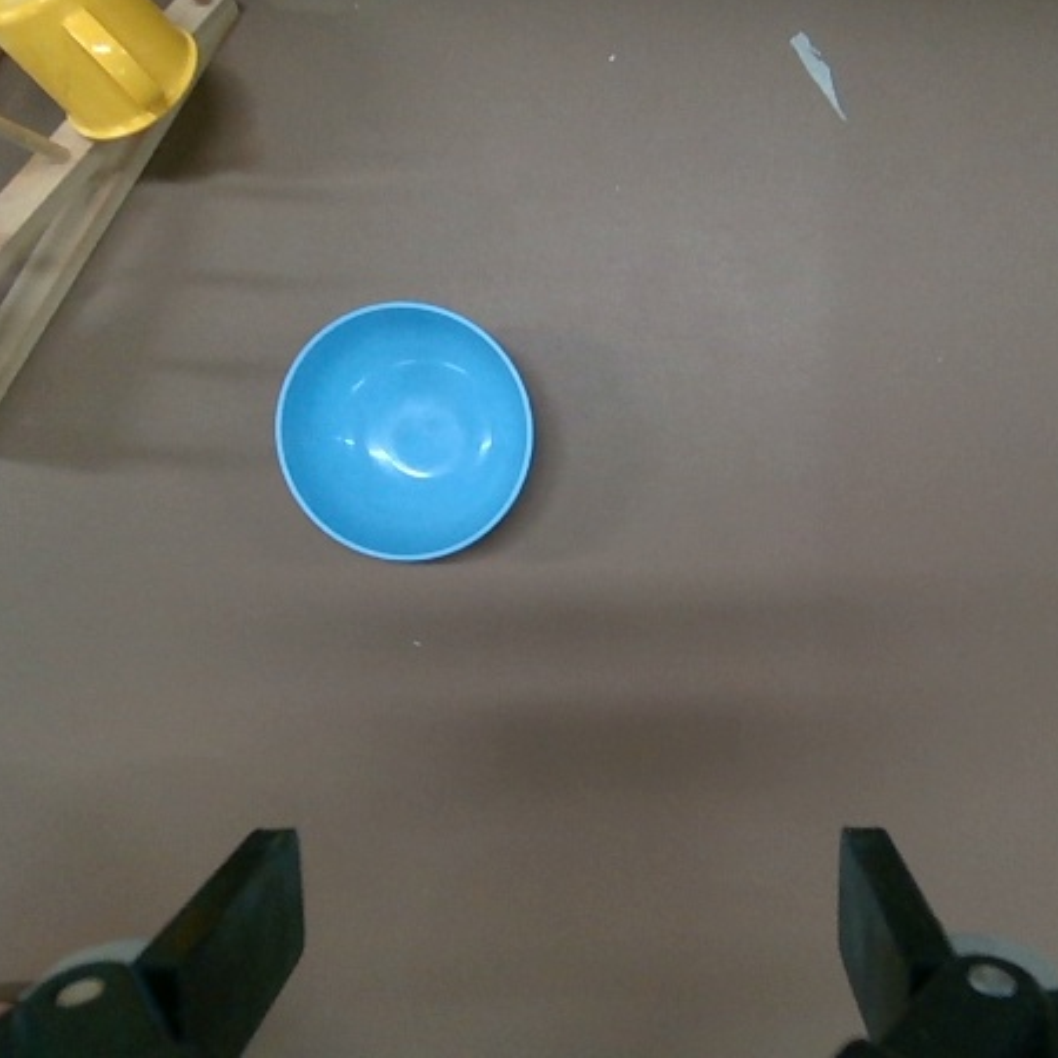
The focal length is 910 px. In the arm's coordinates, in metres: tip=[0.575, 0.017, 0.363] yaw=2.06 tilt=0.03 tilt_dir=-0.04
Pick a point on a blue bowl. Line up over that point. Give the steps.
Blue bowl: at (405, 422)
Where the gripper would land: (623, 538)
Offset right in the picture ≈ -0.123 m
Offset up in the picture ≈ 0.070 m
Picture right, in the arm's axes = (cos(yaw), sin(yaw)) = (cos(2.06), sin(2.06)) = (-0.470, 0.883)
Picture up, in the arm's axes = (-sin(yaw), cos(yaw)) = (-0.883, -0.470)
Move = offset right × picture right + offset up × picture up = -0.123 × (-0.470, 0.883) + 0.070 × (-0.883, -0.470) = (-0.004, -0.142) m
New position = tip + move = (0.575, 0.017) + (-0.004, -0.142) = (0.571, -0.125) m
Distance to move = √((-0.004)² + (-0.142)²) = 0.142 m
Lined up already (within 0.02 m)? 0.142 ≥ 0.02, so no
